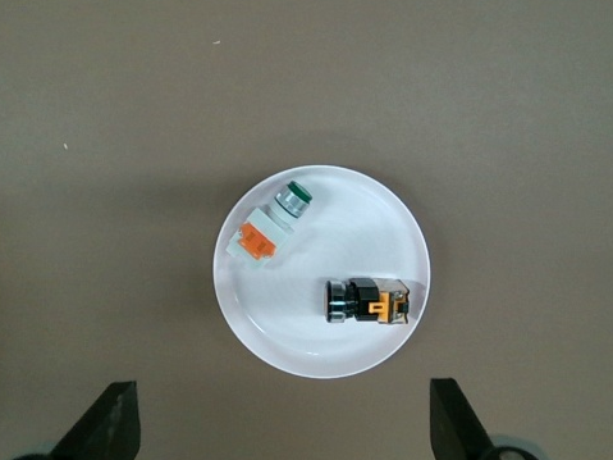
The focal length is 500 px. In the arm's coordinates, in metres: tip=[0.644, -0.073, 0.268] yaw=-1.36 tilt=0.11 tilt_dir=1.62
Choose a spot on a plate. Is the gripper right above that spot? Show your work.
Plate: pixel (357, 231)
Spot straight below the gripper: (336, 246)
Offset right in the picture: about 0.018 m
Offset up in the picture: about 0.013 m
Picture right, in the arm's axes = (cos(yaw), sin(yaw)) = (cos(-1.36), sin(-1.36)) = (0.209, -0.978)
Picture up, in the arm's axes = (-sin(yaw), cos(yaw)) = (0.978, 0.209)
Move = offset right * picture right + offset up * picture up = 0.018 * (0.209, -0.978) + 0.013 * (0.978, 0.209) = (0.016, -0.015) m
New position = tip + move = (0.644, -0.073) + (0.016, -0.015) = (0.660, -0.088) m
Length of the move = sqrt(0.016^2 + (-0.015)^2) = 0.022 m
Lined up (within 0.02 m)? 0.022 >= 0.02, so no
